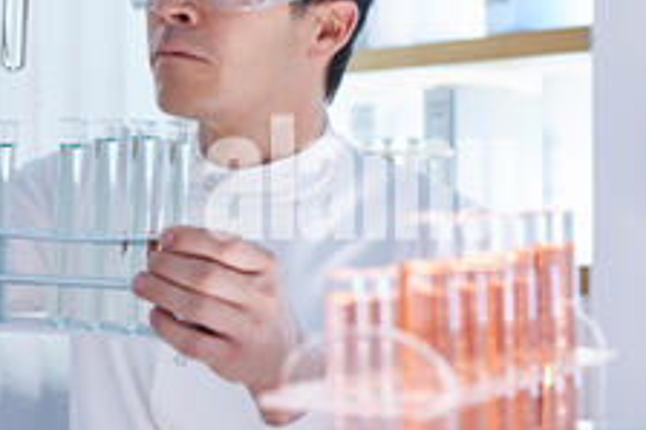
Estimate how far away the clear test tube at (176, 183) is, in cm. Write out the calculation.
Edges: (181, 122), (172, 226)
True span: about 9.1 cm
Span in the image = sqrt((181 - 172)^2 + (226 - 122)^2) = 104 px
Focal length: about 1240 px
Depth = focal length * true span / span in the image = 1240 * 9.1 / 104 = 108.5 cm
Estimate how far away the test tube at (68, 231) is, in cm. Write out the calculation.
Edges: (72, 118), (71, 320)
True span: about 17.5 cm
Span in the image = sqrt((72 - 71)^2 + (320 - 118)^2) = 202 px
Depth = focal length * true span / span in the image = 1240 * 17.5 / 202 = 107.4 cm
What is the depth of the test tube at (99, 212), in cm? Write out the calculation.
Edges: (107, 122), (100, 323)
True span: about 17.3 cm
Span in the image = sqrt((107 - 100)^2 + (323 - 122)^2) = 201 px
Depth = focal length * true span / span in the image = 1240 * 17.3 / 201 = 106.7 cm
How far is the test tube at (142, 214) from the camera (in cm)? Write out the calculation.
Edges: (145, 124), (137, 327)
True span: about 17.4 cm
Span in the image = sqrt((145 - 137)^2 + (327 - 124)^2) = 203 px
Depth = focal length * true span / span in the image = 1240 * 17.4 / 203 = 106.3 cm
